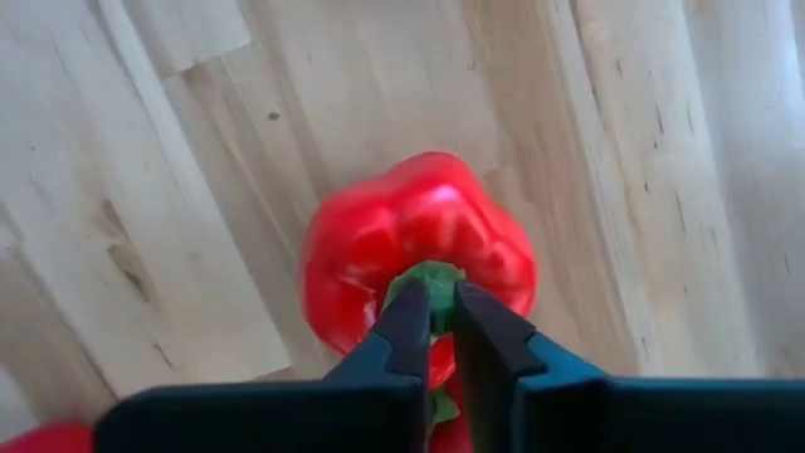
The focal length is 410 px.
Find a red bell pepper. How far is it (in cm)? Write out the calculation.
Location: (418, 215)
Endpoints: (300, 271), (518, 225)
Apparent size = √((518 - 300)² + (271 - 225)²) = 223 px
Real size ≈ 6.9 cm
Depth = focal length × real size / apparent size = 410 × 6.9 / 223 = 12.7 cm
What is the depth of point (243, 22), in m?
0.169
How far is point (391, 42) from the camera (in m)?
0.173
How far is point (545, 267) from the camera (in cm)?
19.6
